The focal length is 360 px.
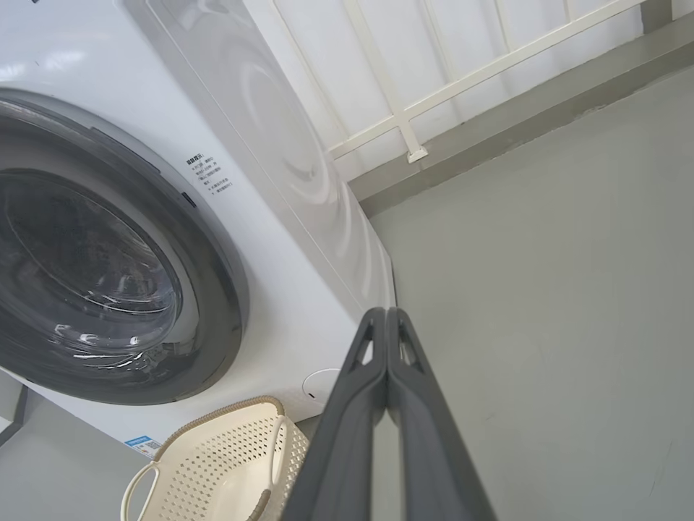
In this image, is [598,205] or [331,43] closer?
[598,205]

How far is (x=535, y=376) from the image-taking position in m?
0.52

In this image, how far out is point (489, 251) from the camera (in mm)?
801

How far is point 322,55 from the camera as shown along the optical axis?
1.11 metres

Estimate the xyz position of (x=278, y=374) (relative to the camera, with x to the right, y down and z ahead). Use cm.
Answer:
(-11.1, 18.8, 60.1)

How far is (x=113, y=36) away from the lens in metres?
0.34

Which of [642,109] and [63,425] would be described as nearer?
[642,109]

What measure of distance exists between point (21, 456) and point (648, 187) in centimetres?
206.8

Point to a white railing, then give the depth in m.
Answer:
(410,108), 1.147 m

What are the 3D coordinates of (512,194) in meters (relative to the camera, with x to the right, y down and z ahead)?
(0.449, -0.180, 0.935)

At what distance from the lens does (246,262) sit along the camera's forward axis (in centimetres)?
47.7

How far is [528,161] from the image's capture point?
1.02 meters

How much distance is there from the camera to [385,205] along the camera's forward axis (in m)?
1.26

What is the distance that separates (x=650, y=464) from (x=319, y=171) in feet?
2.06

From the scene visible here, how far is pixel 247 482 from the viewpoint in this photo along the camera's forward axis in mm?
673

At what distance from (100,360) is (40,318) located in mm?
108

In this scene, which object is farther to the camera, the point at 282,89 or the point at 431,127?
the point at 431,127

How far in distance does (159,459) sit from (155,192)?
51.0 centimetres
